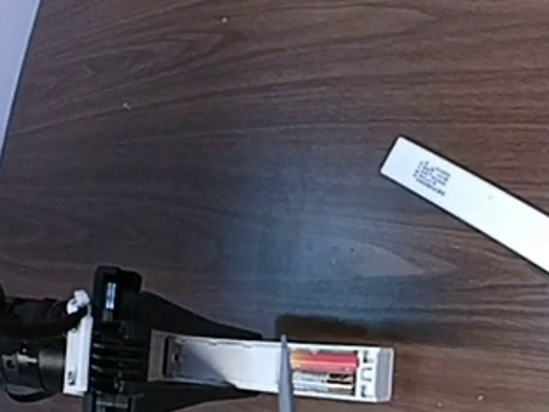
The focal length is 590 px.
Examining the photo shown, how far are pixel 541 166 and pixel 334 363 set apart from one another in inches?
6.97

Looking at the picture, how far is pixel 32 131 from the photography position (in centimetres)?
72.3

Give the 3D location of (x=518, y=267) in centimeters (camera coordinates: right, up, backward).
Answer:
(14.9, -3.6, -34.1)

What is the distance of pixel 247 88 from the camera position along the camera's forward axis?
50.7cm

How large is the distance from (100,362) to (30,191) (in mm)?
506

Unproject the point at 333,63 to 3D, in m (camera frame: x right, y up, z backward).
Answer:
(0.046, 0.112, -0.458)

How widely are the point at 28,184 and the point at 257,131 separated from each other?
363mm

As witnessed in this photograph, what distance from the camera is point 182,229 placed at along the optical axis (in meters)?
0.52

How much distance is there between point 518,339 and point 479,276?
0.05 metres

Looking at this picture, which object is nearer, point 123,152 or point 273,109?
point 273,109

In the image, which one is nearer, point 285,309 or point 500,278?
point 500,278

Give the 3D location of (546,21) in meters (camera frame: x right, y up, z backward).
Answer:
(0.182, 0.127, -0.360)

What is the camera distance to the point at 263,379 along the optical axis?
33.3 centimetres

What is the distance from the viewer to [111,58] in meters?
0.65

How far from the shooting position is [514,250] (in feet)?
1.12

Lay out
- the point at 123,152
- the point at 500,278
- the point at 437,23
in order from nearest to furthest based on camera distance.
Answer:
the point at 500,278
the point at 437,23
the point at 123,152

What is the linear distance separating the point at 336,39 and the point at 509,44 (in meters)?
0.14

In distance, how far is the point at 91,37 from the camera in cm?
68.4

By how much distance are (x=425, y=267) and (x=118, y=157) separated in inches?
13.79

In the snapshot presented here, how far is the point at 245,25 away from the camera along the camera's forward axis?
0.53 m

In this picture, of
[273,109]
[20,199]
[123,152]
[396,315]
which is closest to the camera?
[396,315]

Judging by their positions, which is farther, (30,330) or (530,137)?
(530,137)

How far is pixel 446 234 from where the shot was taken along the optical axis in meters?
0.37
